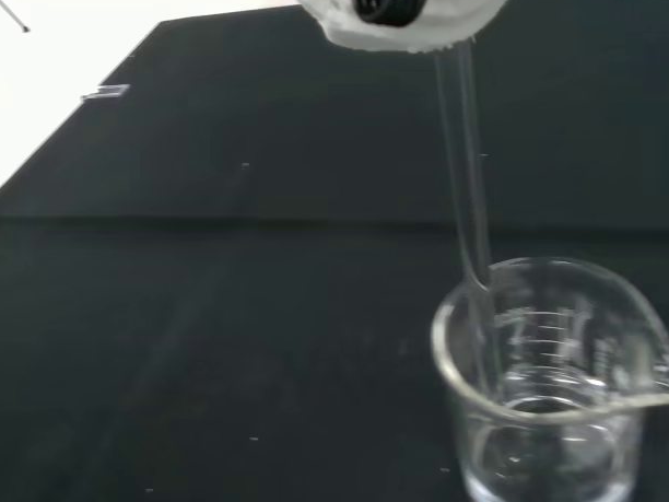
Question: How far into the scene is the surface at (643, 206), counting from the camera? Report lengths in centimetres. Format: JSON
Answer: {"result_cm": 38}

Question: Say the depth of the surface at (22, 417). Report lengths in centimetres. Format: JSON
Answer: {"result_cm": 38}

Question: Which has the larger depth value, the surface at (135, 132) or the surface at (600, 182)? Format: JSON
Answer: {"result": "surface at (135, 132)"}

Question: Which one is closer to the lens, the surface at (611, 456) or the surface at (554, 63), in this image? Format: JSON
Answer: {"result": "surface at (611, 456)"}

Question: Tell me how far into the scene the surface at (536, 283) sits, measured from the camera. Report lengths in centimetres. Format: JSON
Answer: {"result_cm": 24}

